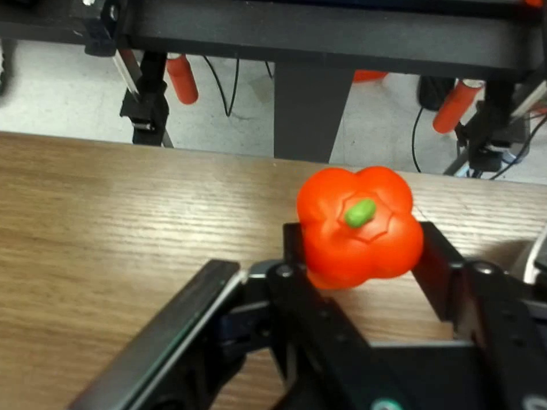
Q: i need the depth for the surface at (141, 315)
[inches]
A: Around 8.9 inches.
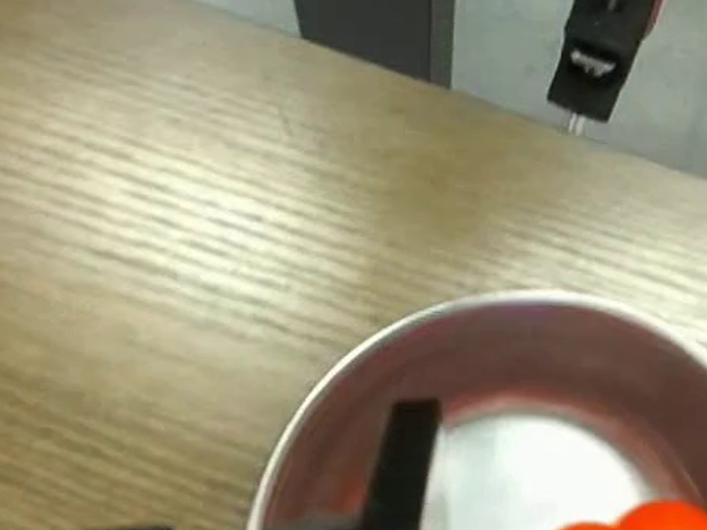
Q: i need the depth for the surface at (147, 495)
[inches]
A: Around 11.7 inches.
